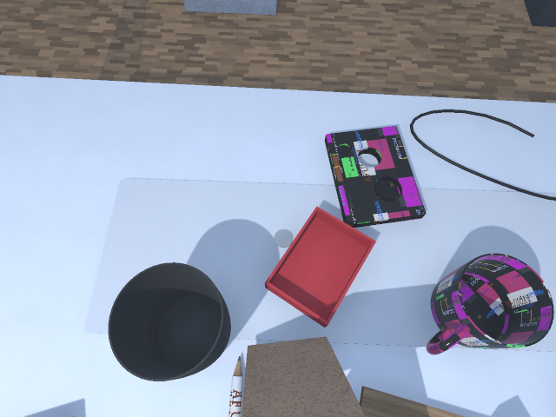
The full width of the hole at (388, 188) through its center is 3.8 cm.
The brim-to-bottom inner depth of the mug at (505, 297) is 7.5 cm.
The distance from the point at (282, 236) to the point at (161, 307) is 17.1 cm.
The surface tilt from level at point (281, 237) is 0 degrees.
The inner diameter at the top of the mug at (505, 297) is 9.0 cm.
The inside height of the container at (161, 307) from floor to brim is 11.6 cm.
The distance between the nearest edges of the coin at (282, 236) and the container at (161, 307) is 10.0 cm.
